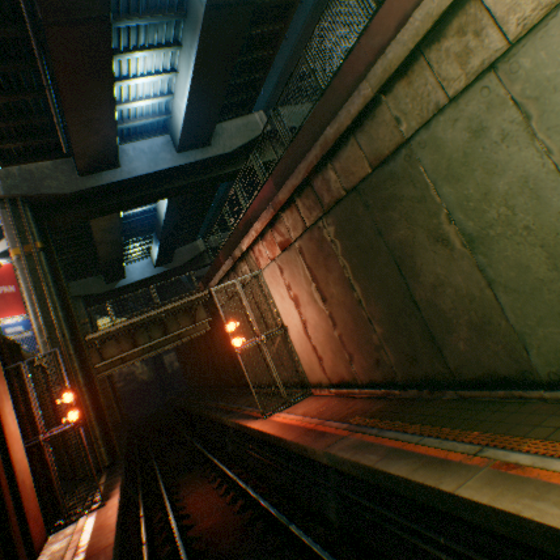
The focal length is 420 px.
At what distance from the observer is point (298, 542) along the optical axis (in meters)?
8.70

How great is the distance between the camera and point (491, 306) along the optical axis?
7.56 m

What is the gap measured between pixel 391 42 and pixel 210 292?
19.5 meters

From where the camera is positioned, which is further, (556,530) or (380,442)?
(380,442)

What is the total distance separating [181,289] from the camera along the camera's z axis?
259ft

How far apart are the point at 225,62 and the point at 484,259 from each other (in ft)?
48.4

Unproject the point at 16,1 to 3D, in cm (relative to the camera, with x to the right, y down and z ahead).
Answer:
(-864, -910, 1219)

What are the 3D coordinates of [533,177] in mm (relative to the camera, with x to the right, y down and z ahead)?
(3574, -1492, 5974)

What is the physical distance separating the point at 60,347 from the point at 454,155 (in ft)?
63.4

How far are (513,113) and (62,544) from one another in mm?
13604

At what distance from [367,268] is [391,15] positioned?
18.1ft

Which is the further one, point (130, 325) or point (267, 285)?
point (130, 325)

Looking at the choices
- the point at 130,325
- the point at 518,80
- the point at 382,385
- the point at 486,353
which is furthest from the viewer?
the point at 130,325

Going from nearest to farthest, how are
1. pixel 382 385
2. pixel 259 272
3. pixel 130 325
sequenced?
pixel 382 385
pixel 259 272
pixel 130 325

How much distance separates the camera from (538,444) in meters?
6.02

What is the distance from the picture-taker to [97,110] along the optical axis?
16692 millimetres

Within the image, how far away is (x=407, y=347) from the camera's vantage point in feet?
33.2

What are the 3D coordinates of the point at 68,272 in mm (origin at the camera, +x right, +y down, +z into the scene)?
(-21123, -906, 40977)

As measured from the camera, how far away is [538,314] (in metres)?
6.83

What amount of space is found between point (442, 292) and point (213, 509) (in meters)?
9.14

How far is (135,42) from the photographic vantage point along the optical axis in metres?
16.0

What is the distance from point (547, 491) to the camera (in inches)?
200

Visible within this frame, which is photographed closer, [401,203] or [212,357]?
[401,203]
